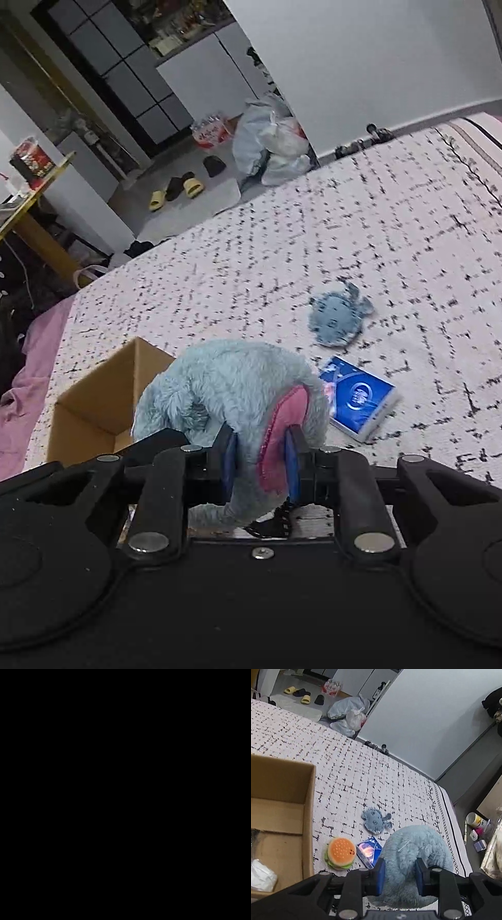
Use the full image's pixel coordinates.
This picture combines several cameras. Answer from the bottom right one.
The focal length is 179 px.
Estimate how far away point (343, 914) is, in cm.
5.9
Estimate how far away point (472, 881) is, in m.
0.089
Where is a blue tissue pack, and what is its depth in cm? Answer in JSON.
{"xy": [369, 852], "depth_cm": 32.7}
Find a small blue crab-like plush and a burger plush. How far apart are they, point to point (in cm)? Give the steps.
Small blue crab-like plush: pixel (375, 821), depth ≈ 39.4 cm
Burger plush: pixel (340, 852), depth ≈ 27.6 cm
Difference in the image plane ≈ 6.5 cm
Depth difference = 39.4 − 27.6 = 11.8 cm
Total distance = √(difference in the image plane² + depth difference²) = √(6.5² + 11.8²) = 13.5 cm
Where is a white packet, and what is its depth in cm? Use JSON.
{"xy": [260, 875], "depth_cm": 16.2}
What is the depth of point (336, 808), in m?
0.368
